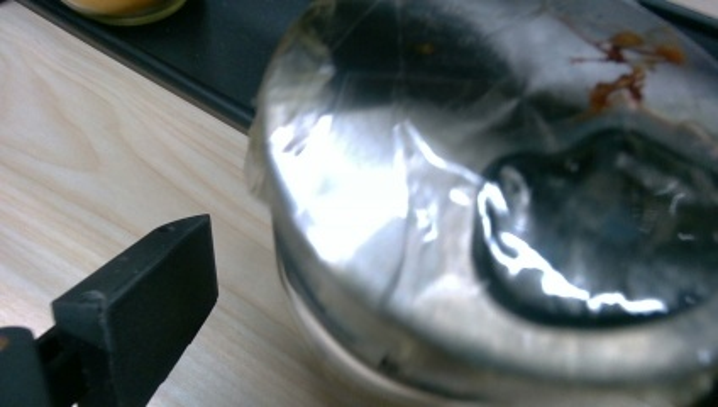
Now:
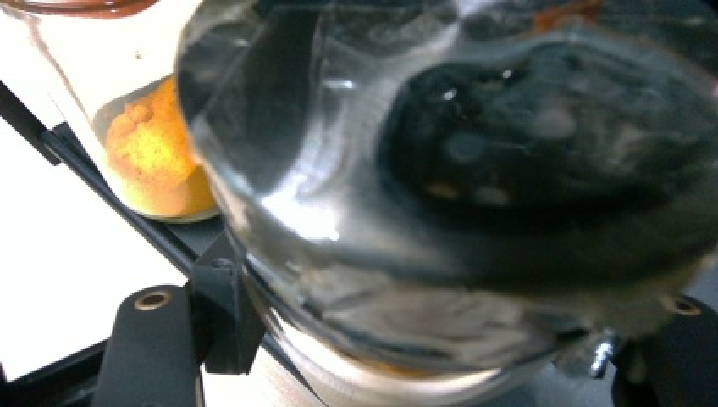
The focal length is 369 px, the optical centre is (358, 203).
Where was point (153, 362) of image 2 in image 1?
on the gripper
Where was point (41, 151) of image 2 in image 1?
out of view
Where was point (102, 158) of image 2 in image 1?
out of view
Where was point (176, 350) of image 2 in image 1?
on the gripper
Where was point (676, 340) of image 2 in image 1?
on the gripper
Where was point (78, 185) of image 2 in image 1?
[24, 19]
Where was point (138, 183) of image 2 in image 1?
out of view
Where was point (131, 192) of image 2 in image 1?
out of view
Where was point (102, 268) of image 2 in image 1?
[57, 76]
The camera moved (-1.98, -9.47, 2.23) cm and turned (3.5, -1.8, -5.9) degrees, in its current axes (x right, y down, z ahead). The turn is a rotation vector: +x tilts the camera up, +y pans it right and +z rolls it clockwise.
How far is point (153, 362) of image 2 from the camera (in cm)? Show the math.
In image 1: it moves with the camera, so can't triangulate
Depth ≈ 5.2 cm
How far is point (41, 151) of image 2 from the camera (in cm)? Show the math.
In image 1: out of view, so can't triangulate
Depth ≈ 18.5 cm
